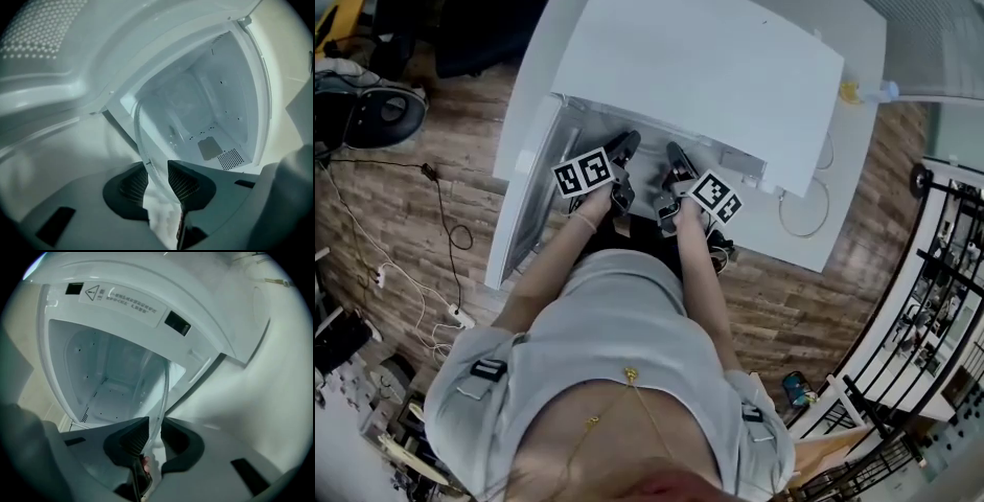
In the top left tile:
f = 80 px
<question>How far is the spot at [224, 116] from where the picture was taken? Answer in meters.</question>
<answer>0.245 m</answer>
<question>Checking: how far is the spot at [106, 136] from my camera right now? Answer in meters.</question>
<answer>0.112 m</answer>
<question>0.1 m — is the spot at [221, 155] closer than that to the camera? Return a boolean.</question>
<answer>false</answer>
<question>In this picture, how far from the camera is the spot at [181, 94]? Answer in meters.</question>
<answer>0.297 m</answer>
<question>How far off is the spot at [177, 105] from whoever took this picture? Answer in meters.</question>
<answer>0.319 m</answer>
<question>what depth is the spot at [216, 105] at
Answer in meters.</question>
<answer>0.255 m</answer>
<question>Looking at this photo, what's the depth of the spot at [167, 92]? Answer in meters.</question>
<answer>0.299 m</answer>
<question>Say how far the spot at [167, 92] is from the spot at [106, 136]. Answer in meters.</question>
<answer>0.269 m</answer>
